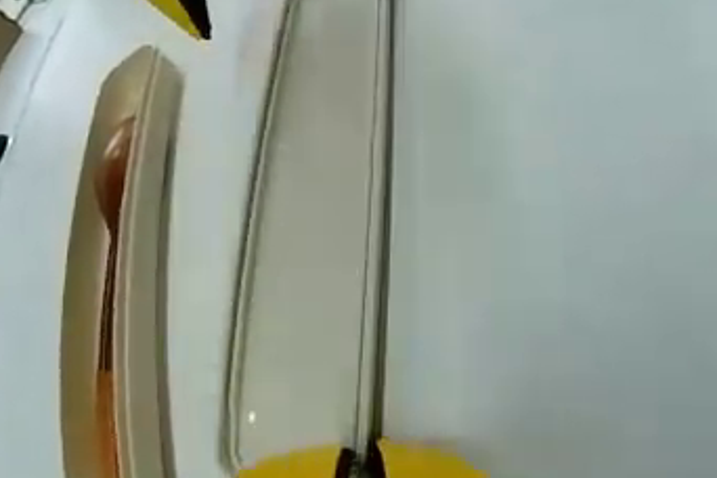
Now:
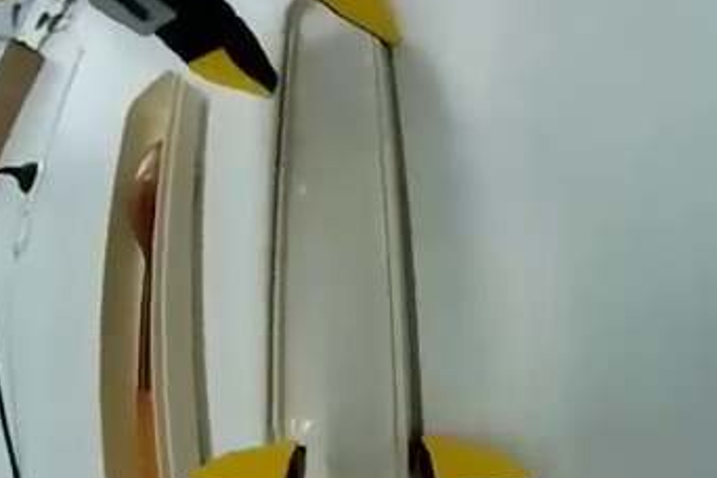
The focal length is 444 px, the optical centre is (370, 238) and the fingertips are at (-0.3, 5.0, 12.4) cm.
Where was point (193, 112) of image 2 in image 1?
[168, 89]
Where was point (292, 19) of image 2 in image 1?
out of view
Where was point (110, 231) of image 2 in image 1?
[76, 208]
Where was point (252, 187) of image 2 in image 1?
[224, 169]
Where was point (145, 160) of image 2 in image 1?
[116, 136]
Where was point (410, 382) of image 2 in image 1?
[374, 378]
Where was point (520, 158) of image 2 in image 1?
[500, 150]
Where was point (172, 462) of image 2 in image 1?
[132, 446]
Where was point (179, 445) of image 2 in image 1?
[139, 431]
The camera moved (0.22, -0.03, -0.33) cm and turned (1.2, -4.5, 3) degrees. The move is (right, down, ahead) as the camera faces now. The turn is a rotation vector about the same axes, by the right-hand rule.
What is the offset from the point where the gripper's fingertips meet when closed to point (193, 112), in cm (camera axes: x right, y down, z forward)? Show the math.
Match in image 1: (168, 89)
Lens distortion: too large to triangulate
Depth ~ 22.3 cm
Right of the camera ~ -9.7 cm
Down from the camera ~ -6.9 cm
Offset = (right, down, depth) - fingertips = (-9.7, -6.9, 22.3) - (-0.3, 5.0, 12.4) = (-9.4, -11.9, 9.9) cm
Between the fingers? no
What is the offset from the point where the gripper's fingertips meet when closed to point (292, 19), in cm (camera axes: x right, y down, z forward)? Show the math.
Match in image 1: out of view, so can't triangulate
Depth ~ 21.7 cm
Right of the camera ~ -4.2 cm
Down from the camera ~ -11.8 cm
Offset = (right, down, depth) - fingertips = (-4.2, -11.8, 21.7) - (-0.3, 5.0, 12.4) = (-3.9, -16.8, 9.3) cm
Between the fingers? no
